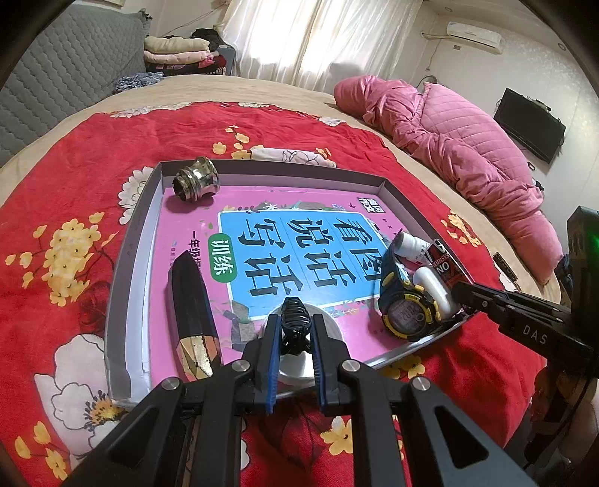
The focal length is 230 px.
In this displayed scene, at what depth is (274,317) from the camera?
0.117 metres

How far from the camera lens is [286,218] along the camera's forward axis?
0.221m

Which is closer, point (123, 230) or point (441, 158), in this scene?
point (123, 230)

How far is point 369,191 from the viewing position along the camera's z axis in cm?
30.9

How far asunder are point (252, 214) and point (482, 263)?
36.8 cm

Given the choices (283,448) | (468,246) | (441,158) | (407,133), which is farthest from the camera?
(407,133)

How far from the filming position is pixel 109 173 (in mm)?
197

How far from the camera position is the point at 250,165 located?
0.235 meters

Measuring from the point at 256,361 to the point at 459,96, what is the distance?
1.211 meters

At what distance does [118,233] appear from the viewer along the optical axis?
0.507 feet

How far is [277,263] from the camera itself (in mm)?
180

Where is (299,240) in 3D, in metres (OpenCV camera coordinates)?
(0.002, -0.019, 0.203)

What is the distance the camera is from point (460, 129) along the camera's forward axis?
628 mm

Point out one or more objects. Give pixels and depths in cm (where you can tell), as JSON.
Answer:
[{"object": "pink book", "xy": [284, 240], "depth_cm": 20.0}, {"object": "metal fitting", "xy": [196, 182], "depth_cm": 18.2}, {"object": "black hair clip", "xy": [295, 325], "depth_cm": 11.2}, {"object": "white lid", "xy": [299, 369], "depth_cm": 11.1}, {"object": "red floral blanket", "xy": [56, 232]}, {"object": "white bottle", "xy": [410, 245], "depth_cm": 21.4}]

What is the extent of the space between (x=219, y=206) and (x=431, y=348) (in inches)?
9.36

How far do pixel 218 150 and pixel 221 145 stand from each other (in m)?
0.012

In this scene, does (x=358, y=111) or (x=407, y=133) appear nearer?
(x=407, y=133)

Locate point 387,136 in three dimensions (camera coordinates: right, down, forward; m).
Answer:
(0.360, -0.498, 0.766)
